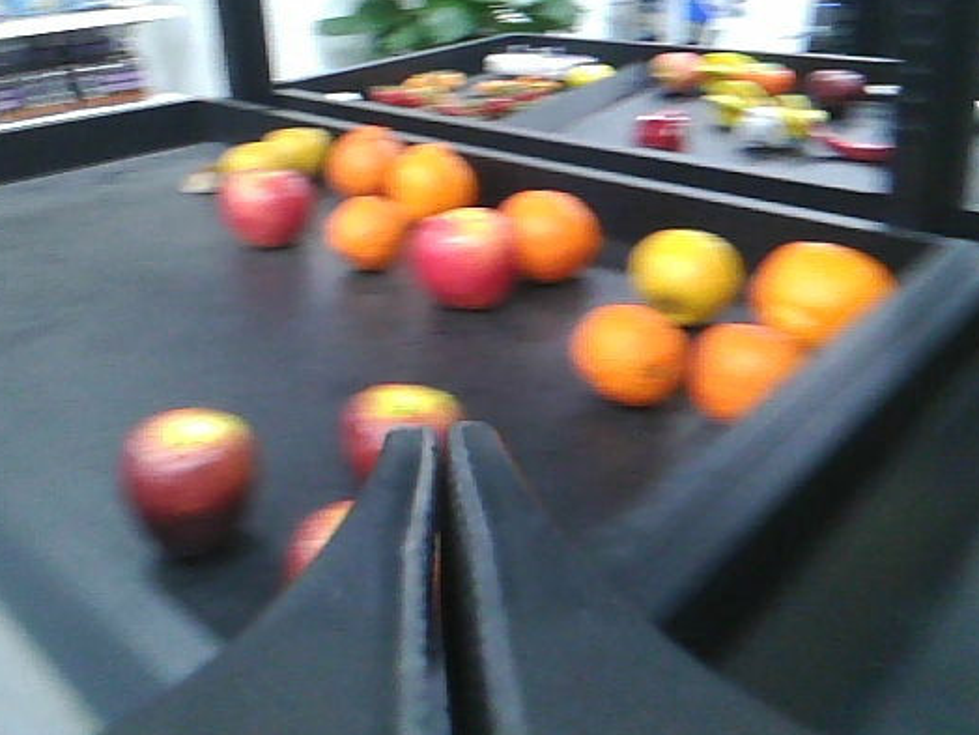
**Question:** State the lateral offset of the lighter red apple seen at (x=189, y=459) with respect to the gripper tips.
**Answer:** It comes to 130 mm to the left.

**Question:** What's the depth to the lighter red apple seen at (x=189, y=459)?
**Answer:** The camera is 510 mm from the lighter red apple seen at (x=189, y=459).

